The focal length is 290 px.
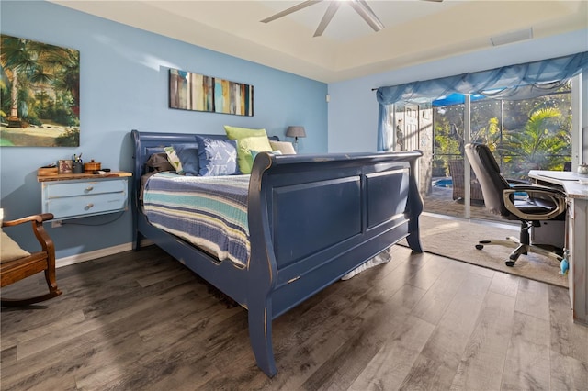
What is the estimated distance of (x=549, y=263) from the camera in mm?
2453

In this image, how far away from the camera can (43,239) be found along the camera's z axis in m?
1.86

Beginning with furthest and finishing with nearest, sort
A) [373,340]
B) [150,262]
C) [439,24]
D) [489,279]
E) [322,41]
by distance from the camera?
[322,41], [439,24], [150,262], [489,279], [373,340]

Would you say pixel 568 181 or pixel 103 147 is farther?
pixel 103 147

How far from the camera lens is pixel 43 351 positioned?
56.2 inches

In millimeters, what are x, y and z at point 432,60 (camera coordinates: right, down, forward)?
(1987, -1947, 4109)

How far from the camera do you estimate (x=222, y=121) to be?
12.2 feet

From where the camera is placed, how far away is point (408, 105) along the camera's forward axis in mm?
5031

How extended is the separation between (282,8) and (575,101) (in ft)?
12.0

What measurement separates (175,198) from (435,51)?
3760mm

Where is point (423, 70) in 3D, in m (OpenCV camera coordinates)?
(1.95, -1.90, 4.33)

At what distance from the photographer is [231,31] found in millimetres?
3154

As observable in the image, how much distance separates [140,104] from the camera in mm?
2994

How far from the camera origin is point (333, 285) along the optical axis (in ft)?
6.97

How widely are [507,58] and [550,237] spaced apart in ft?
7.63

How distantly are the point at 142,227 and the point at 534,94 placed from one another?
520 cm

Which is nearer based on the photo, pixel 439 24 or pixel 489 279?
pixel 489 279

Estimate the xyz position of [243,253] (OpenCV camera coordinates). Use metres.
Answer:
(-0.24, 0.28, 1.37)

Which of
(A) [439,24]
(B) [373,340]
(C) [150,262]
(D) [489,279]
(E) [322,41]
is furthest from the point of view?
(E) [322,41]

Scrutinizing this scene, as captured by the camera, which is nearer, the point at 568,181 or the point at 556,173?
the point at 568,181

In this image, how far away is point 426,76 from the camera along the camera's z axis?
432 cm

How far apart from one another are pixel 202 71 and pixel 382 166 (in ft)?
8.39

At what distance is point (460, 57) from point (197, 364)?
15.2ft
